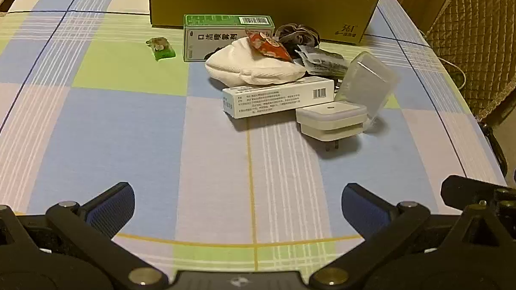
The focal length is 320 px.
Prompt: if the fingers only open to 1.3 cm, is the long white carton at column 241, row 102 narrow enough for them? (Y/N)
Response: N

Prompt: Relative to the photo, should the red snack packet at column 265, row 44 be pushed down or up so it arrives at the long white carton at column 241, row 102?
Response: down

Prompt: What vertical direction in the picture is the green medicine box at column 205, row 33 from the long white carton at column 241, row 102, up or down?
Response: up

